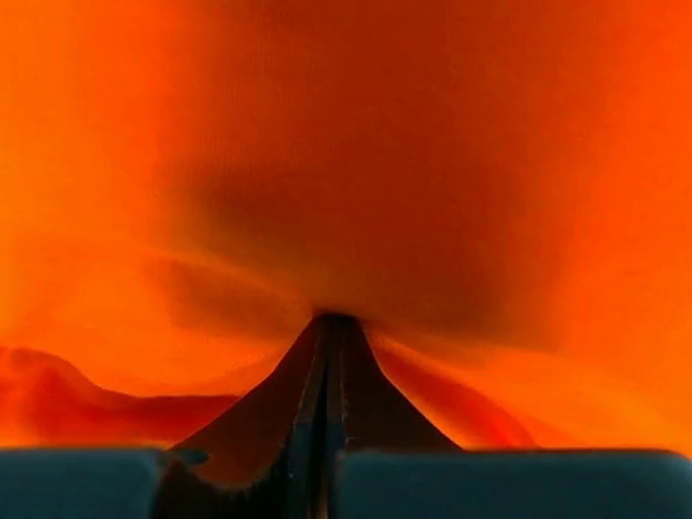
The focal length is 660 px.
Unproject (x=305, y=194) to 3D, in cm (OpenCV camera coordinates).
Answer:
(-0.8, -1.3, 12.7)

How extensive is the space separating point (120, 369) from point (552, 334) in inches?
4.03

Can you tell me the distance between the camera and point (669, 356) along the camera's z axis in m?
0.127

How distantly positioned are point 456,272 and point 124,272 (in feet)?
0.244

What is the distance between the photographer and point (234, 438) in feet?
0.271

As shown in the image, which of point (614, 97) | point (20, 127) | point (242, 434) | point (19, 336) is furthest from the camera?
point (19, 336)

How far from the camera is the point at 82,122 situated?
0.422 ft

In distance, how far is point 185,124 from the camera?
127mm

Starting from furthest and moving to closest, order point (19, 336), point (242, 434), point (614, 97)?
1. point (19, 336)
2. point (614, 97)
3. point (242, 434)

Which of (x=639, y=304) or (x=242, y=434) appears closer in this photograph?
(x=242, y=434)

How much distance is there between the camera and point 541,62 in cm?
10.7

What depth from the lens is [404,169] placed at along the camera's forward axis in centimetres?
12.1

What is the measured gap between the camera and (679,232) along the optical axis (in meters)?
0.117

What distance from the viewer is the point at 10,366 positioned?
172mm

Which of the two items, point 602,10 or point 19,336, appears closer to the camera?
point 602,10

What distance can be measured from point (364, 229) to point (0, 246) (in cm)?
8.3

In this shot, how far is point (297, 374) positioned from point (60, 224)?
6.8cm

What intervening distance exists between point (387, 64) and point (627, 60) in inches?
1.54

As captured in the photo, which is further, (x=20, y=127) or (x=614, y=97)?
(x=20, y=127)

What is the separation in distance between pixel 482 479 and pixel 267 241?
0.104 m

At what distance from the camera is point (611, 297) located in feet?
0.406

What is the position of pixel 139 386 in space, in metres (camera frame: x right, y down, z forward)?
(-0.051, 0.031, 0.165)

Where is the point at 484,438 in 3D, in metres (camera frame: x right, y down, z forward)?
(0.031, 0.039, 0.146)
